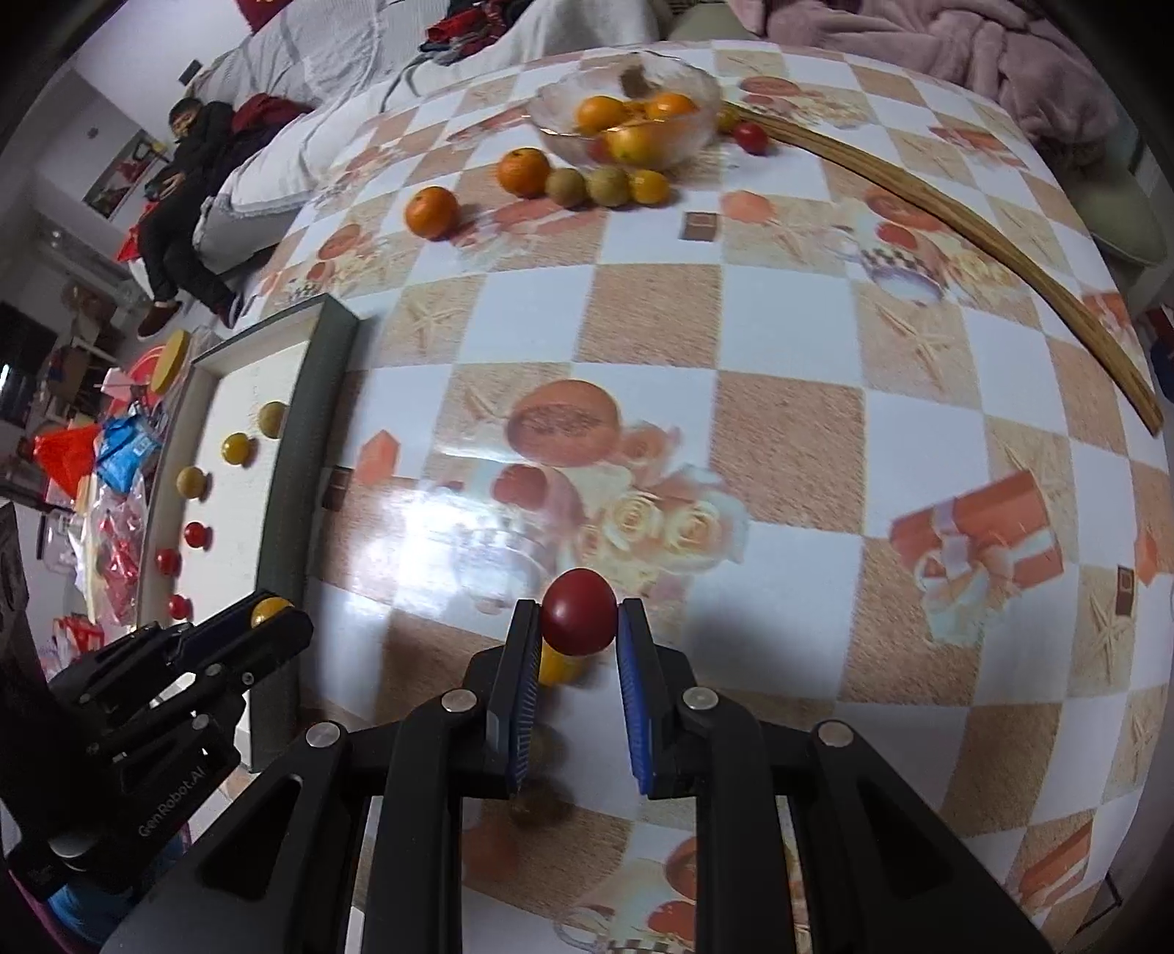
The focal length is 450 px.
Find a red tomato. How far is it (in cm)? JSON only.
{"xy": [579, 610], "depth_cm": 11.5}
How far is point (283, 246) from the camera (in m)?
0.354
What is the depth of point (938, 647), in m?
0.127
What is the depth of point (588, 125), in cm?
22.6
